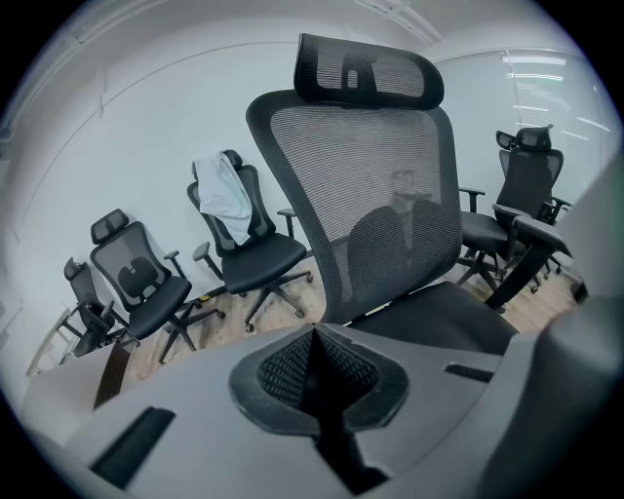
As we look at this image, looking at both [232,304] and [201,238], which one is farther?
[232,304]

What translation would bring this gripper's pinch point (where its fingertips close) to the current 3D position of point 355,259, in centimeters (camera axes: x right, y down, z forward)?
(7.5, -4.0, 16.7)

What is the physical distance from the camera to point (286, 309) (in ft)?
3.39

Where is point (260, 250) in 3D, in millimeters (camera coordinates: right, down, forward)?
(-334, -13, 934)

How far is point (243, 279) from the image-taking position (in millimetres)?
709

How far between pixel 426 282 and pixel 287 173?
46.9 centimetres

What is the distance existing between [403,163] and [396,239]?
0.541 ft

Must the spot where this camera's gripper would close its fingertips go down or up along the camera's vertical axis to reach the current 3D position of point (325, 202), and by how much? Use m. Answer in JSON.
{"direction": "up", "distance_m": 0.141}

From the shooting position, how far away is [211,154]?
2.702 ft

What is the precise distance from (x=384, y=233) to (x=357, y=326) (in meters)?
0.27

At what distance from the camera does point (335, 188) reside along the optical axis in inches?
9.71

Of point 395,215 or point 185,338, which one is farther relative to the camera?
point 185,338

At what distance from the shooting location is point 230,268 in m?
0.81

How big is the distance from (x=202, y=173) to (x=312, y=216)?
976 millimetres

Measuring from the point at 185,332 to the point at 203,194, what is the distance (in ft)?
3.20

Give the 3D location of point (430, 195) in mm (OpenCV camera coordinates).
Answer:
(276, -135, 279)

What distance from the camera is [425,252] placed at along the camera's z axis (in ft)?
1.03

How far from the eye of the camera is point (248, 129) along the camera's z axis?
2.810 feet

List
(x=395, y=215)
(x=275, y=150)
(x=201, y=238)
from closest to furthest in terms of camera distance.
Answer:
(x=275, y=150), (x=395, y=215), (x=201, y=238)

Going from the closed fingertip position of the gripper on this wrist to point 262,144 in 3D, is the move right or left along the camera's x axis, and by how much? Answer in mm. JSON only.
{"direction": "left", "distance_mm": 88}

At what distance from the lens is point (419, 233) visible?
0.971 feet

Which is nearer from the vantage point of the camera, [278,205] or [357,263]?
[357,263]

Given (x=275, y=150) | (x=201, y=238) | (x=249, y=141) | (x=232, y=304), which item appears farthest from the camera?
(x=232, y=304)

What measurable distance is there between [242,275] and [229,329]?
549 millimetres

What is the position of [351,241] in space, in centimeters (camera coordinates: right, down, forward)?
(7.3, -2.2, 26.8)

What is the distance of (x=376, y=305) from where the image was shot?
1.109 feet

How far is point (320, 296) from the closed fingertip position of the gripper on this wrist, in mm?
988
